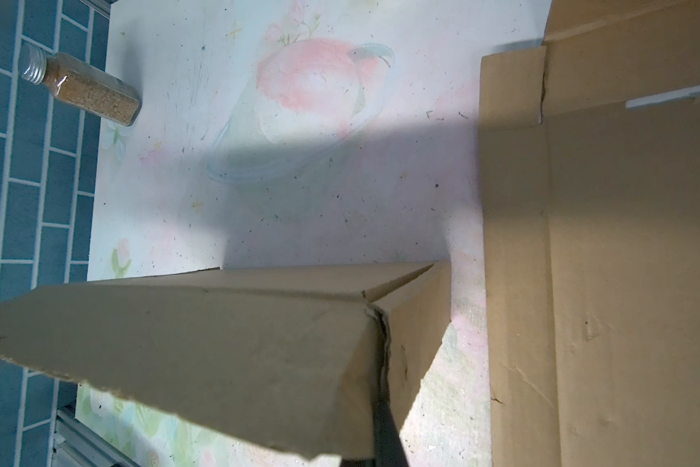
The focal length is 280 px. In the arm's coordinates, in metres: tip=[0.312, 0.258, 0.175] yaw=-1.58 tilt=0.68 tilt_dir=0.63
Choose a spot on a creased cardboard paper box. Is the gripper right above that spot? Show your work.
Creased cardboard paper box: at (618, 193)
Going straight down, the gripper lands at: (366, 415)
Gap right in the image ≈ 0.119 m
Gap up in the image ≈ 0.099 m
Image right, in the arm's axes = (cos(yaw), sin(yaw)) = (cos(-1.58), sin(-1.58)) = (-0.009, -1.000)
Image up, in the arm's axes = (-sin(yaw), cos(yaw)) = (1.000, -0.009)
Move = gap right · image right + gap up · image up = 0.119 · (-0.009, -1.000) + 0.099 · (1.000, -0.009) = (0.098, -0.120) m
Target = tip + move = (0.312, 0.258) + (0.098, -0.120) = (0.410, 0.138) m
Distance to move = √(0.098² + (-0.120)²) = 0.155 m
Lined up (within 0.02 m)? 0.155 ≥ 0.02, so no
